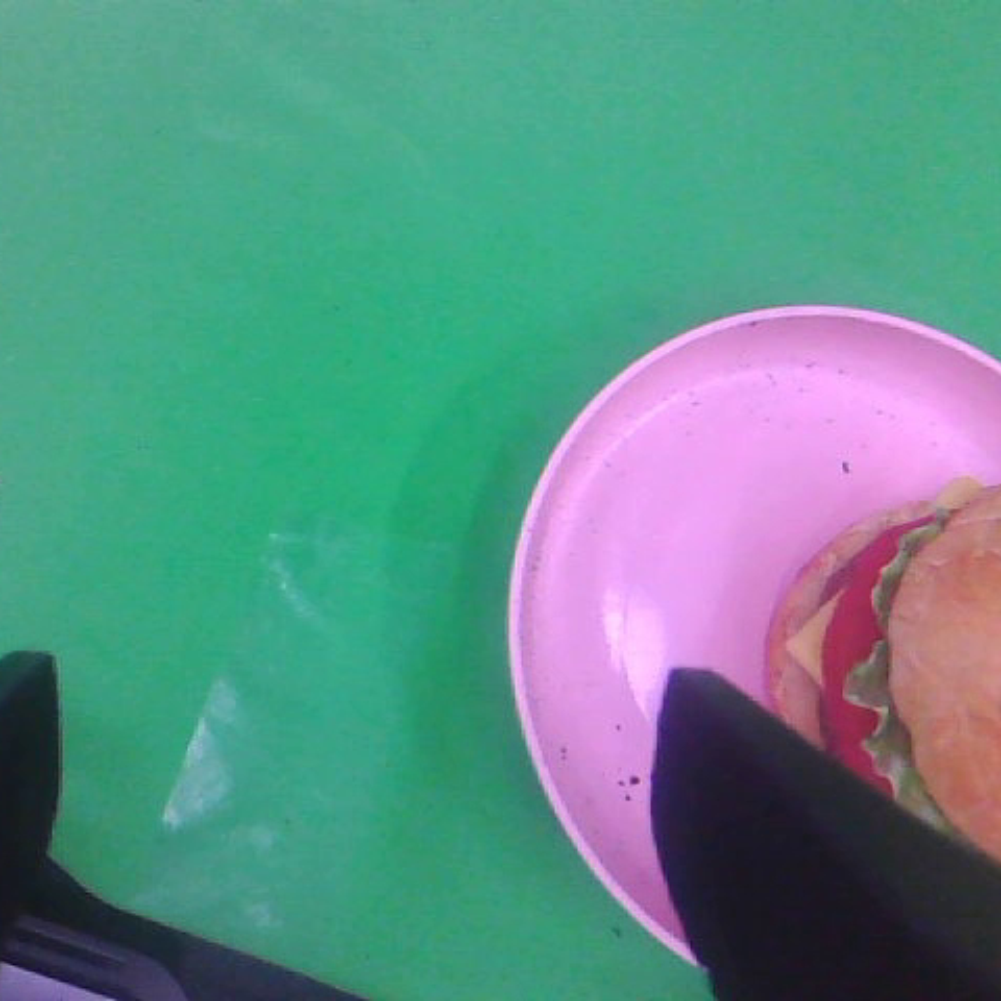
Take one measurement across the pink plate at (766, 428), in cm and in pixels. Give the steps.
Physical span ≈ 19.2 cm
Edges: (550, 802), (898, 318)
Span in pixels = √((898 - 550)² + (802 - 318)²) = 596 px
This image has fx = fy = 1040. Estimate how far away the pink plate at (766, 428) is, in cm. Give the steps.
Distance from the camera = focal length · physical span / span in pixels = 1040 · 19.2 / 596 = 33.5 cm
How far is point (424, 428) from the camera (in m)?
0.35
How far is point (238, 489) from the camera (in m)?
0.34
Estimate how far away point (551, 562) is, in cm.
34.0
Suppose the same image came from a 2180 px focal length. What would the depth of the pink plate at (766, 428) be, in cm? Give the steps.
Distance from the camera = focal length · physical span / span in pixels = 2180 · 19.2 / 596 = 70.2 cm
